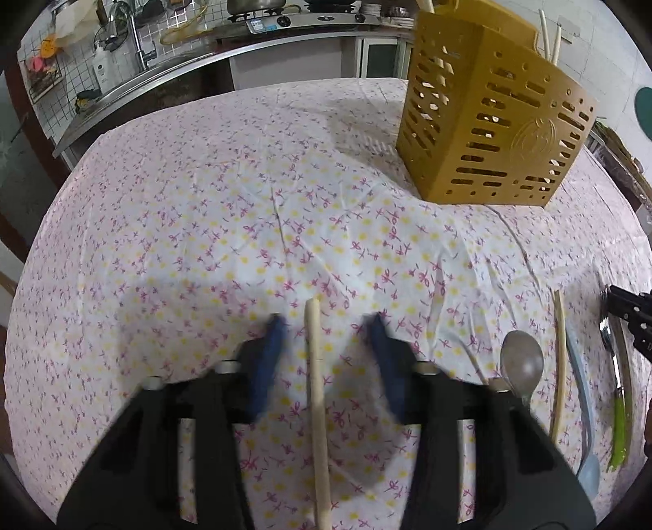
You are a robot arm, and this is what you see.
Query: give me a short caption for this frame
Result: Gripper above chopstick on floral tablecloth
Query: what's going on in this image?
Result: A robot gripper is over a kitchen table with a floral cloth, with a chopstick between its jaws, more utensils to the right and a slotted basket at the back.
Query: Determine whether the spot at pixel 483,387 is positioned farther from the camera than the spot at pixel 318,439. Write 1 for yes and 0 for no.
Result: 0
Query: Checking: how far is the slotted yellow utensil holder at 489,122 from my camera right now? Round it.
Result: 4 inches
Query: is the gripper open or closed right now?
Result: Open
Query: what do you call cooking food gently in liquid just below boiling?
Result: Simmering
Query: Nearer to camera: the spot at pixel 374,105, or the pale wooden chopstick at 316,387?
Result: the pale wooden chopstick at 316,387
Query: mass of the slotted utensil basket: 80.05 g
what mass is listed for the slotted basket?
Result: The slotted basket's mass is listed as 80.05 g.
